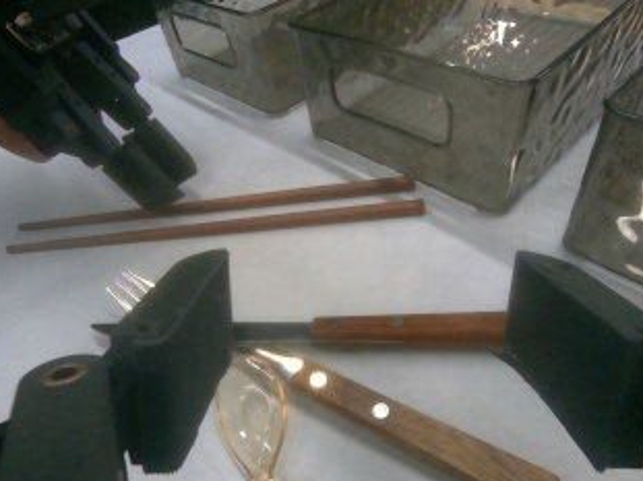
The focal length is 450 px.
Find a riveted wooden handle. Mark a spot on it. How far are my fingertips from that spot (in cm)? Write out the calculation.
Where the fingertips would meet: at (363, 282), depth: about 11.2 cm
Riveted wooden handle: at (507, 475), depth: about 14.6 cm
Forward = object depth - fingertip depth = 14.6 - 11.2 = 3.4 cm
Right of the fingertips: about 5.0 cm
Down from the fingertips: about 6.6 cm
Total distance = sqrt(forward^2 + right^2 + down^2) = sqrt(3.4^2 + 5.0^2 + 6.6^2) = 9.0 cm
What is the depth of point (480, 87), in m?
0.195
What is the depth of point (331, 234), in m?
0.248
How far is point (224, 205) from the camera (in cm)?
27.5
